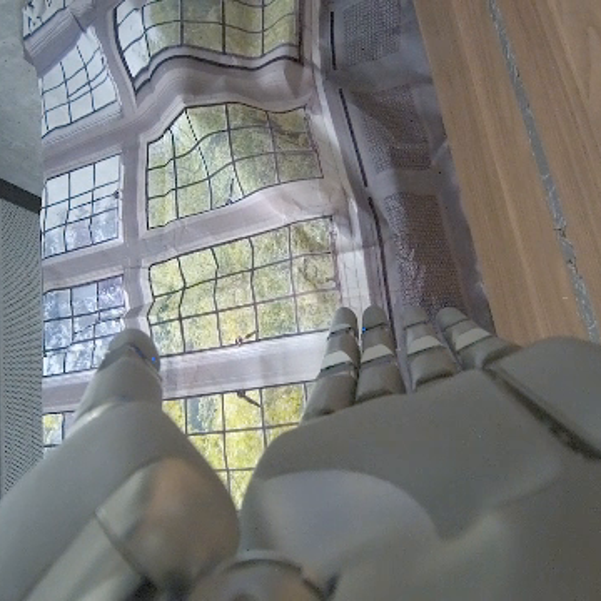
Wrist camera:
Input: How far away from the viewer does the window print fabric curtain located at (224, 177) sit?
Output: 24.2 inches, roughly.
